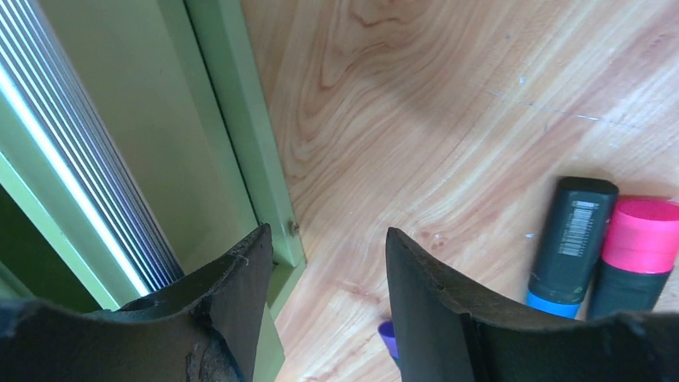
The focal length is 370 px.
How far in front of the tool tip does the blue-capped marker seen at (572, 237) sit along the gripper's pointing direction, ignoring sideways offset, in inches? 0.5 inches.
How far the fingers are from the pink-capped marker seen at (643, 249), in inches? 5.6 inches.
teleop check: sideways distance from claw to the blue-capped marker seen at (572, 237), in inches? Right: 4.6 inches.
